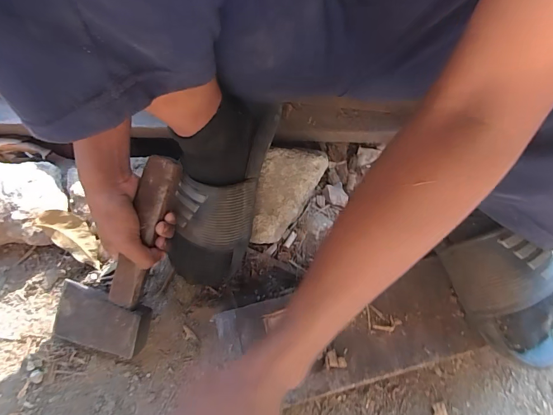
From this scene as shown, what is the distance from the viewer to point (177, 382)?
1.352 ft

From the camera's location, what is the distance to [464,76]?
192 millimetres

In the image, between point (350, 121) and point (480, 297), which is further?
point (350, 121)

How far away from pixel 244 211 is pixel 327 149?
7.31 inches

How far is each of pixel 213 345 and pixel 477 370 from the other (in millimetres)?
327

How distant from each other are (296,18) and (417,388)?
1.385ft

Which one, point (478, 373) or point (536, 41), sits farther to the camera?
point (478, 373)

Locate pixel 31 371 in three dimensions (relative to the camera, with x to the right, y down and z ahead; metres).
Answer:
(-0.284, 0.189, 0.402)

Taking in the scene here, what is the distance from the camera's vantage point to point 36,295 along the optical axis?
439mm

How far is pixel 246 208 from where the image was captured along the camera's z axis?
414 millimetres

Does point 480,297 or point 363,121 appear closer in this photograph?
point 480,297

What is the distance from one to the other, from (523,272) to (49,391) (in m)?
0.534

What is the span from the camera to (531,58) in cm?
16.7

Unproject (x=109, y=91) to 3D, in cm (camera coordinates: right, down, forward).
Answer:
(-9.4, -6.6, 19.7)

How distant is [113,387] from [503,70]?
471mm

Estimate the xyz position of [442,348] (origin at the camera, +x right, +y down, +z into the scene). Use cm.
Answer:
(18.0, 15.3, 37.9)

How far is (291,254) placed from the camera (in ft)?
1.537

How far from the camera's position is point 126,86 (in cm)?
20.3

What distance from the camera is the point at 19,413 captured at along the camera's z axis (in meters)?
0.388

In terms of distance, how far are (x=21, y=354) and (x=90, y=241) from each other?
14.8 centimetres

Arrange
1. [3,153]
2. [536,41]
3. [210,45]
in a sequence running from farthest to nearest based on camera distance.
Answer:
[3,153] > [210,45] > [536,41]

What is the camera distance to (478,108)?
192mm

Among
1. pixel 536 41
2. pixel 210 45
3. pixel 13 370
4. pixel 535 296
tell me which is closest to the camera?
pixel 536 41
